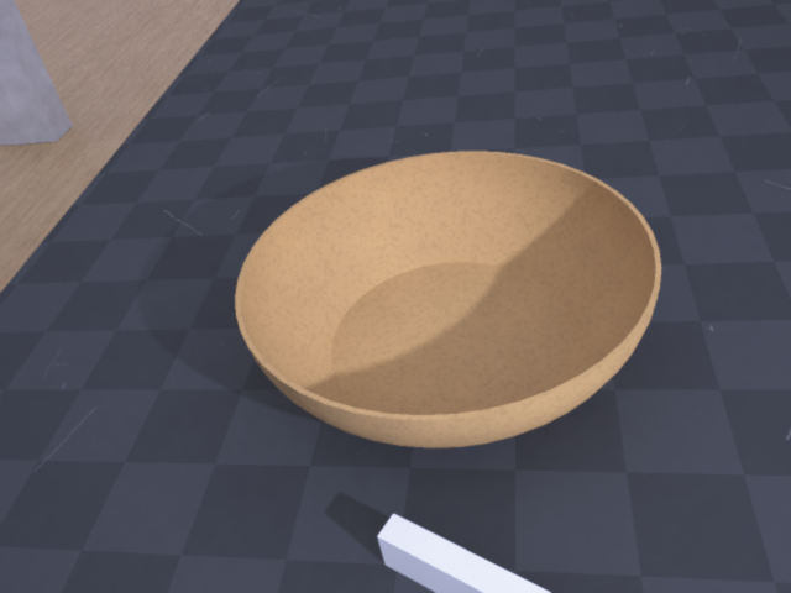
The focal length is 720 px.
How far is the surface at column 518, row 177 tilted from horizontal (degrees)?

76

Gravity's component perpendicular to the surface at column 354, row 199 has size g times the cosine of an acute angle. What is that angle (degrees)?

74

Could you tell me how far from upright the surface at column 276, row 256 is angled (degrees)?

16

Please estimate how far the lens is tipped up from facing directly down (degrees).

50

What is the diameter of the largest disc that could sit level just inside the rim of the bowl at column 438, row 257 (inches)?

7

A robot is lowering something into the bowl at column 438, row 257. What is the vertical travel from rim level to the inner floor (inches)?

2

